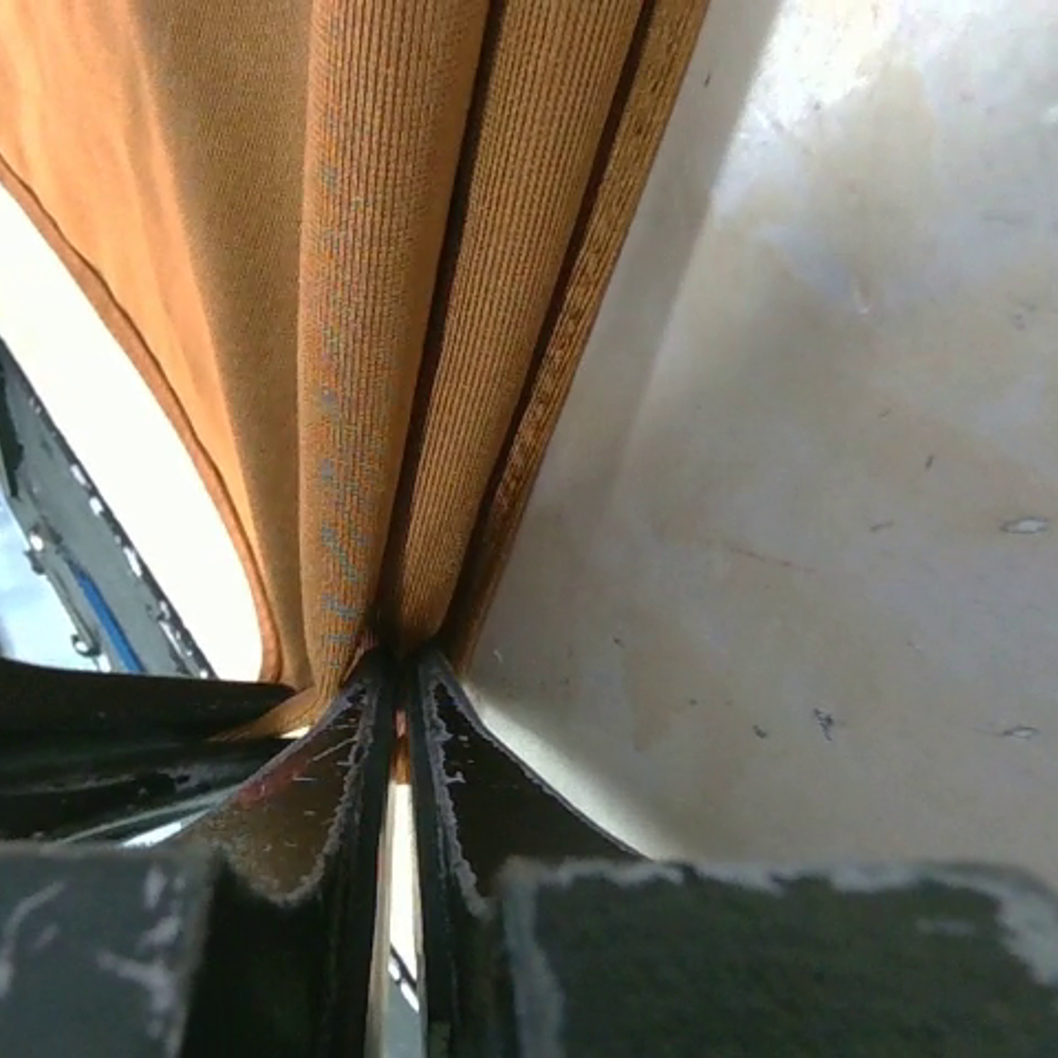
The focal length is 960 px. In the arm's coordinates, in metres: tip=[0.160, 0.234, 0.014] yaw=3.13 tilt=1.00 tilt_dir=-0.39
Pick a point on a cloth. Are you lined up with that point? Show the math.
Cloth: at (320, 177)
Where the gripper would land if it went straight down: (403, 666)
Gap right in the picture ≈ 0.005 m, after correcting for the viewing angle (in raw pixels, the point is left of the landing spot)
Gap up in the picture ≈ 0.075 m
Picture right, in the arm's axes = (cos(yaw), sin(yaw)) = (cos(3.13), sin(3.13)) = (-1.000, 0.012)
Picture up, in the arm's axes = (-sin(yaw), cos(yaw)) = (-0.012, -1.000)
Move = gap right * picture right + gap up * picture up = 0.005 * (-1.000, 0.012) + 0.075 * (-0.012, -1.000) = (-0.006, -0.075) m
New position = tip + move = (0.160, 0.234) + (-0.006, -0.075) = (0.154, 0.159) m
Distance to move = sqrt((-0.006)^2 + (-0.075)^2) = 0.075 m
Lined up (within 0.02 m)? 0.075 >= 0.02, so no
